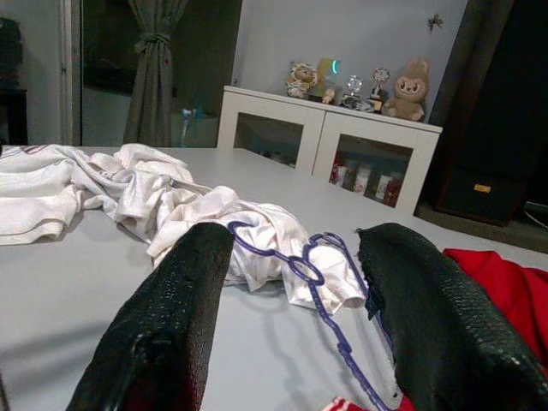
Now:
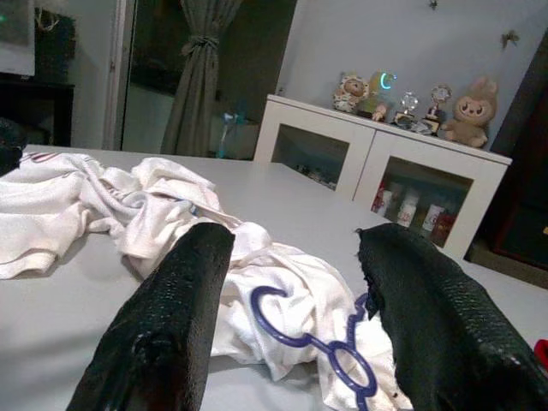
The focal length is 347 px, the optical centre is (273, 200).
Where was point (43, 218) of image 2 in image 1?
[43, 199]
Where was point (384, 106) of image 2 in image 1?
[332, 90]
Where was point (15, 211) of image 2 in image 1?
[19, 194]
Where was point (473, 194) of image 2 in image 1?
[414, 162]
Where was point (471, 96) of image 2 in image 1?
[407, 75]
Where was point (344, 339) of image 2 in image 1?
[300, 256]
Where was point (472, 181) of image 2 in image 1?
[412, 149]
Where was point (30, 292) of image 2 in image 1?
[50, 250]
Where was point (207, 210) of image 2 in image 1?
[183, 182]
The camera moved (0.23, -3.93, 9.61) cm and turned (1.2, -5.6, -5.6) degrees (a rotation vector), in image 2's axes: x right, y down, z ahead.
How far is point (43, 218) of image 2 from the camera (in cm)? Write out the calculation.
In image 1: (43, 199)
Lens distortion: small
Corrected for the turn = (43, 199) rotated by (-1.2, 5.6, 5.6) degrees = (90, 187)
Disparity in x = 90 - 43 = 47 px
Pixels from centre = 90 - 273 = -183 px
Depth = (focal length · move right - pixels from centre · move ahead) / disparity = (347 · 0.23 - (-183) · 9.61) / 47 = (79.81 - (-1758.63)) / 47 = 1838.44 / 47 = 39.1 cm
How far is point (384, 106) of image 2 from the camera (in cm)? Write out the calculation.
In image 1: (332, 90)
Lens distortion: small
Corrected for the turn = (332, 90) rotated by (-1.2, 5.6, 5.6) degrees = (377, 104)
Disparity in x = 377 - 384 = -7 px, too small to triangulate
Depth ≈ 138.1 cm
